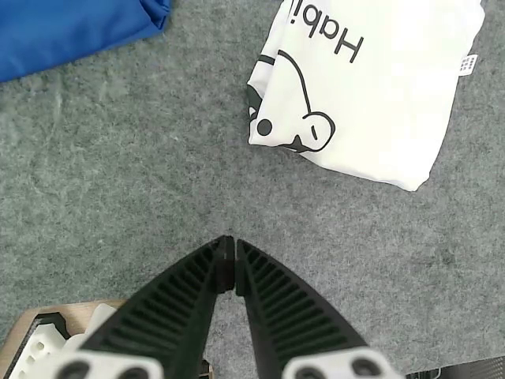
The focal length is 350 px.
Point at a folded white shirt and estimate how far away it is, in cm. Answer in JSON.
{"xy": [371, 88], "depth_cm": 24.5}
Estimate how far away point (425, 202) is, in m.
0.30
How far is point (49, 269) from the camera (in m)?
0.24
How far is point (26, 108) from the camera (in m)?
0.22
